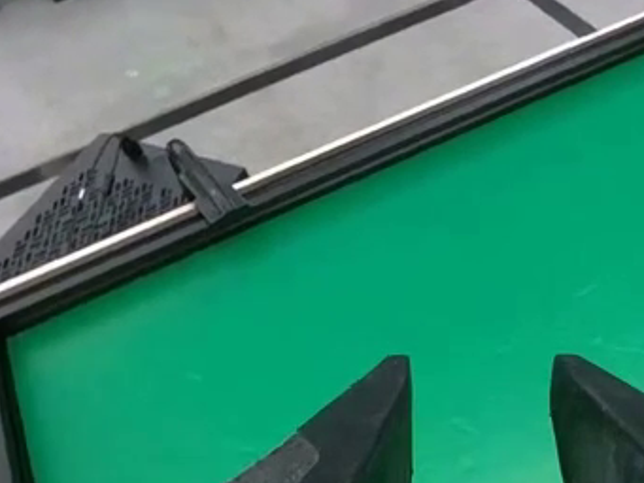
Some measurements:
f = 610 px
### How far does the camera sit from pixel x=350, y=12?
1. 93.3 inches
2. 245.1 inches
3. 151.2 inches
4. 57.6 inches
1. 93.3 inches

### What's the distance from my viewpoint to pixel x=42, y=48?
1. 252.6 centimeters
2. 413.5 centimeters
1. 252.6 centimeters

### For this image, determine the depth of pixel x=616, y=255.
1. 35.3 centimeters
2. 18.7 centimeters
1. 35.3 centimeters

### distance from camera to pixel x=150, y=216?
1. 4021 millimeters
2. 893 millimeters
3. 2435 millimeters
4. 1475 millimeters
2. 893 millimeters

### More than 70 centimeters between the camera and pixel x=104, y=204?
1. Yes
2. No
1. Yes

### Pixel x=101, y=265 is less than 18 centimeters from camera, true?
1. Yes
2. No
2. No

